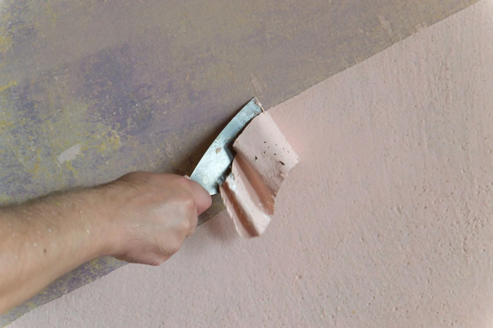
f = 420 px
Measured from the camera, the putty knife is 0.455 m away.
Pixel (309, 239) appears at a camera distance of 0.467 m.
Depth comparison of pixel (142, 239) and pixel (1, 217): the farther is pixel (142, 239).
From the viewpoint of this photo, pixel (190, 104) is 0.470 m away.
As the crow flies, the putty knife seen at (223, 150) to pixel (142, 239) is 0.128 m.
